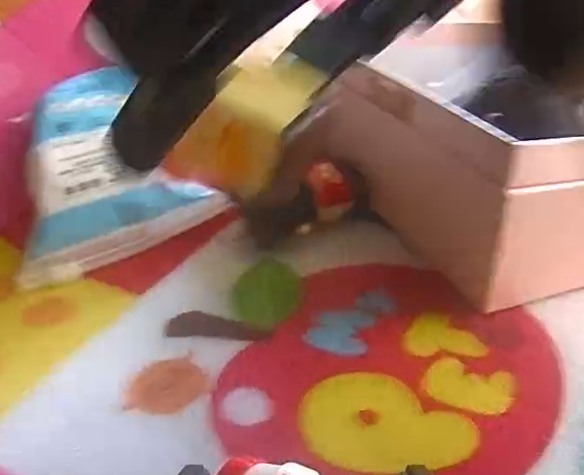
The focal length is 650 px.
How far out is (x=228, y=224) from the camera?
309mm

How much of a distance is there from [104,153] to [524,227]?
0.591 ft

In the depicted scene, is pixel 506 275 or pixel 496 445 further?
pixel 506 275

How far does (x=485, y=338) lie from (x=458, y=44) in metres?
0.240

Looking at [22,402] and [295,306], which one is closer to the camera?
[22,402]

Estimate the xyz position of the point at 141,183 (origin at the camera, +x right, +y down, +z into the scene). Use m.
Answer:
(-0.066, -0.024, 0.281)

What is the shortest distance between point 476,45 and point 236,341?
27.7 cm

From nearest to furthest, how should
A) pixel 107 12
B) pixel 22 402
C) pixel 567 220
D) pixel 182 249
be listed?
pixel 107 12
pixel 22 402
pixel 567 220
pixel 182 249

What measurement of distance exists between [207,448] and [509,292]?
0.126 meters

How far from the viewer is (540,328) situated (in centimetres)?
23.2

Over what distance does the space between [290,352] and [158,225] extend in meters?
0.096

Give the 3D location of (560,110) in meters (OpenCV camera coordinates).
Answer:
(0.119, -0.059, 0.272)

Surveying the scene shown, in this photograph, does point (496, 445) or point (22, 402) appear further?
point (22, 402)

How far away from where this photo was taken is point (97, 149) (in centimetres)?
28.4

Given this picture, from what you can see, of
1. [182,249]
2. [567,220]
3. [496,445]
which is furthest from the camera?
[182,249]

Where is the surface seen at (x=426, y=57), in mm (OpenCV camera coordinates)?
(83, -114, 393)

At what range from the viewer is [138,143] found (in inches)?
6.07

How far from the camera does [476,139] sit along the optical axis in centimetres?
22.5

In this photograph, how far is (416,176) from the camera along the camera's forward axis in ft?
0.877

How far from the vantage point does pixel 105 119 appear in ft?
0.968

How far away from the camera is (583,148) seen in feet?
0.712

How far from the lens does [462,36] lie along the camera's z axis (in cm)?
40.1

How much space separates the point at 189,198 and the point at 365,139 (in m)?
0.086
